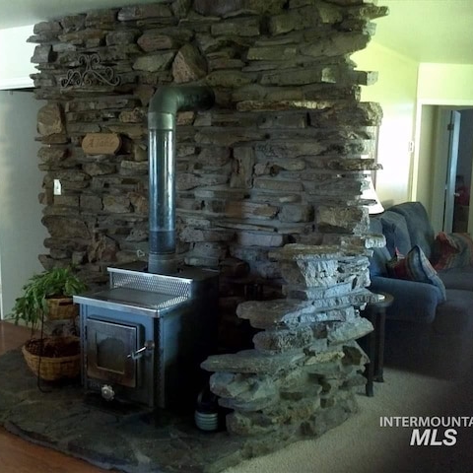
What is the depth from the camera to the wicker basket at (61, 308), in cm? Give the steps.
Opposite edges: (46, 309), (78, 309)
Actual size across the view: about 17.8 cm
Size in the image = 78 - 46 = 32 px
Focal length: about 620 px
Depth = focal length * actual size / size in the image = 620 * 17.8 / 32 = 344.9 cm
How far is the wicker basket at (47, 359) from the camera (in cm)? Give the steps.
Opposite edges: (22, 355), (81, 355)
Actual size across the view: about 31.6 cm
Size in the image = 81 - 22 = 59 px
Depth = focal length * actual size / size in the image = 620 * 31.6 / 59 = 332.1 cm
